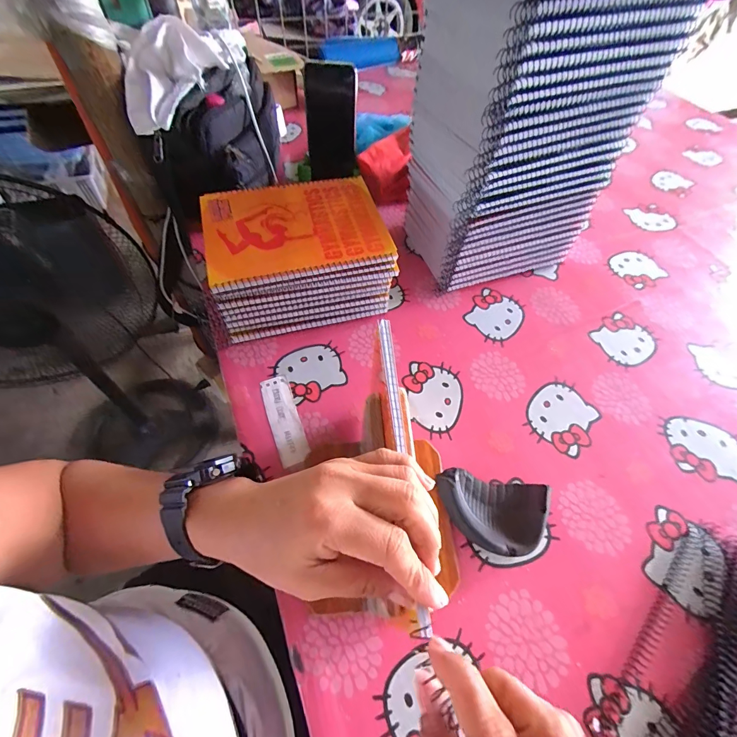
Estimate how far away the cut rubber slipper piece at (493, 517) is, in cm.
34.0
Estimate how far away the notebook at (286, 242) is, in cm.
41.4
